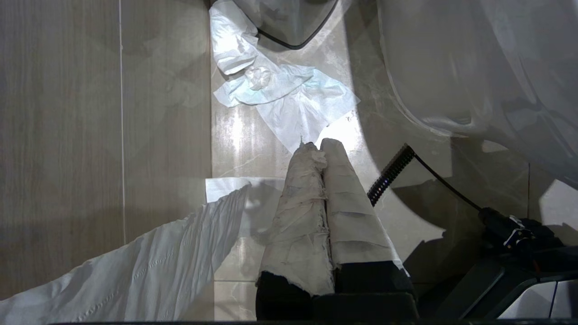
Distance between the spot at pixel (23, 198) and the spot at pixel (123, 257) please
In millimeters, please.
114 mm
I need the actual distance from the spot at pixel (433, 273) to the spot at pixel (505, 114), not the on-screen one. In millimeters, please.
381 mm
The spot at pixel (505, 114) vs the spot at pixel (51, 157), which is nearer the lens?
The spot at pixel (51, 157)
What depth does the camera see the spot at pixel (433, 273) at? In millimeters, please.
550 mm
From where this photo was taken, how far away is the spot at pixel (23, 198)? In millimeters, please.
187 mm
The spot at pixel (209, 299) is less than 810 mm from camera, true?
Yes
